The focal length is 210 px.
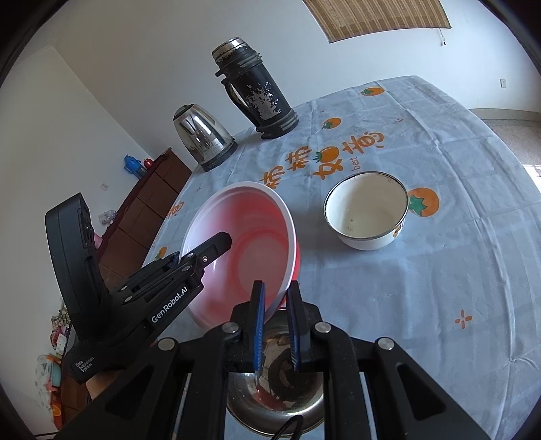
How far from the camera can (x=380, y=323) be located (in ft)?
0.602

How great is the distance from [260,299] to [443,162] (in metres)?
0.348

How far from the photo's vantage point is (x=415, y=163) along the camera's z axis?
27.0 centimetres

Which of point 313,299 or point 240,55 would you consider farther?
point 240,55

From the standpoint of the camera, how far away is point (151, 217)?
200.8 centimetres

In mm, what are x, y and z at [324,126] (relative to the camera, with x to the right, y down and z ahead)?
(135, -276, 479)

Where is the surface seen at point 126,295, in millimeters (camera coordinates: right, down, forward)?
(-108, 46, 120)

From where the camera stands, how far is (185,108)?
56.3cm

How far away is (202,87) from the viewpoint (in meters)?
1.574

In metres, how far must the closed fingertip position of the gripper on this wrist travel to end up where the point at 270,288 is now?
0.033

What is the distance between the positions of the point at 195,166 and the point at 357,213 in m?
2.637

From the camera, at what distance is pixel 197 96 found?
65.84 inches

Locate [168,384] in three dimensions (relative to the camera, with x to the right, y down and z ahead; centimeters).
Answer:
(-3.6, 5.2, 5.1)

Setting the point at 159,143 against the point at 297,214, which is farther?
the point at 159,143

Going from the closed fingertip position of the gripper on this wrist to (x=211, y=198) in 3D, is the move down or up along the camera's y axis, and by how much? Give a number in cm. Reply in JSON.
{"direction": "up", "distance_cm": 6.7}

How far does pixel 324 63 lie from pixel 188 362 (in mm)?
1893

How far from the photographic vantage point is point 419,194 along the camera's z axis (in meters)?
0.239

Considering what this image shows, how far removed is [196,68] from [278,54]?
31.01 inches

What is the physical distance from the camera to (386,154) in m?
0.314

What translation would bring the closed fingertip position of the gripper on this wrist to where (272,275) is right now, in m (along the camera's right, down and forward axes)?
(-0.002, -0.002, 0.040)

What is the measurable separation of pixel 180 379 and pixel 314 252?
0.795 ft

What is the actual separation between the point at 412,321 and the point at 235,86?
0.637 meters

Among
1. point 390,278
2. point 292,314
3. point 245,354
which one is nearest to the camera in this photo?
point 245,354

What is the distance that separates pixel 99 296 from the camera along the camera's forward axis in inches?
3.52

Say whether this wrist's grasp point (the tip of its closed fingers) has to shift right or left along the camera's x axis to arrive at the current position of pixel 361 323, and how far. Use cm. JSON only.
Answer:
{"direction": "right", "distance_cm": 9.4}

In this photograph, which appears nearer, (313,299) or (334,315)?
(334,315)

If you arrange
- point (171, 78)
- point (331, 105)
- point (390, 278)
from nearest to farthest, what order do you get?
point (390, 278) → point (331, 105) → point (171, 78)
